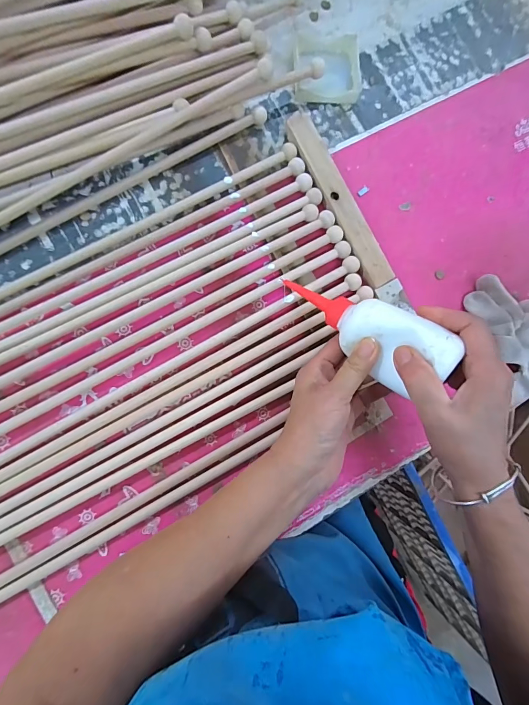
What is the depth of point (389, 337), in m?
0.301
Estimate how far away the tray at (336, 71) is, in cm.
41.4
